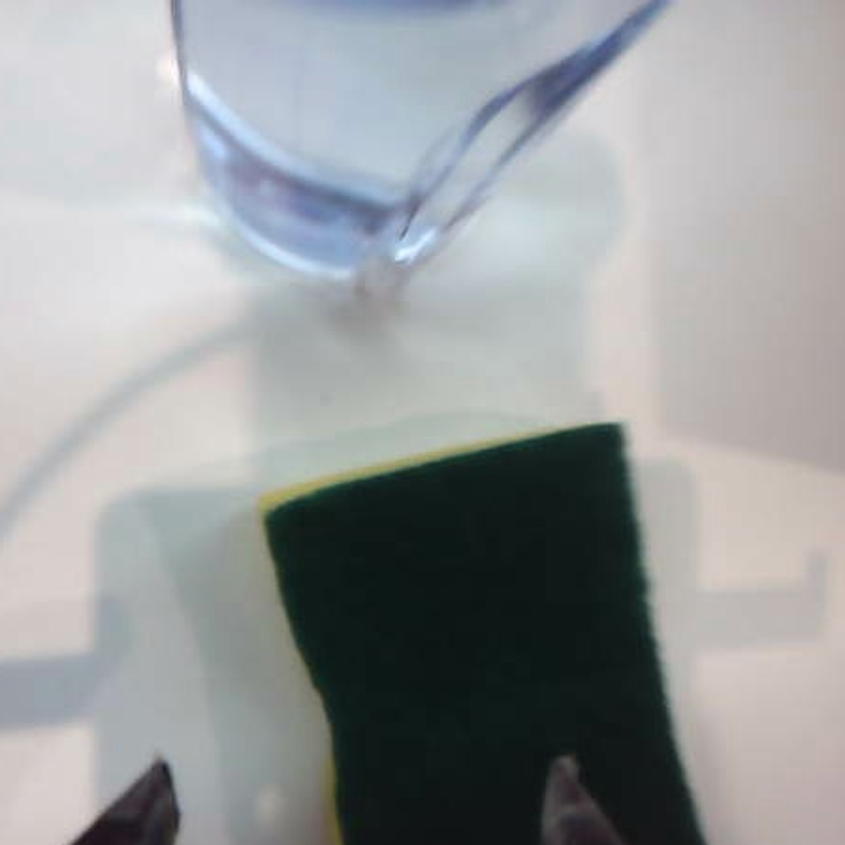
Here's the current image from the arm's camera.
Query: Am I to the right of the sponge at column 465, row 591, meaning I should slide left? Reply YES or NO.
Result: NO
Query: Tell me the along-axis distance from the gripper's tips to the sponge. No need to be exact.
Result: 0.06 metres
